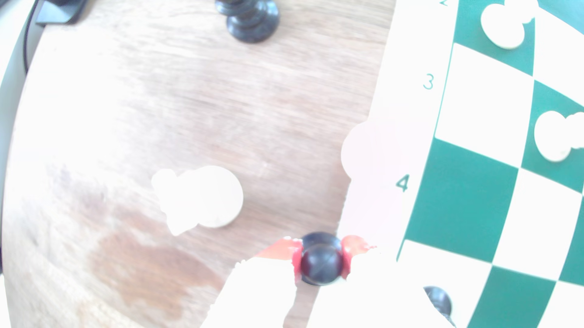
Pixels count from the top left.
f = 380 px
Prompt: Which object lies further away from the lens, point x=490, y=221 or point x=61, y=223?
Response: point x=61, y=223

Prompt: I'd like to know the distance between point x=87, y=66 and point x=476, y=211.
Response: roughly 17.3 cm

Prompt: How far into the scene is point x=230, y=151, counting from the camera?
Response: roughly 12.9 cm

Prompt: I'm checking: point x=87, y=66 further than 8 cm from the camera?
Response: yes

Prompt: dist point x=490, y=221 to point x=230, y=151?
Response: roughly 9.5 cm

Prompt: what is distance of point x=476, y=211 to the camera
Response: roughly 11.7 cm

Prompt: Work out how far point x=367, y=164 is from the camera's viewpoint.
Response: roughly 11.3 cm

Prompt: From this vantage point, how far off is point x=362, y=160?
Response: roughly 11.3 cm

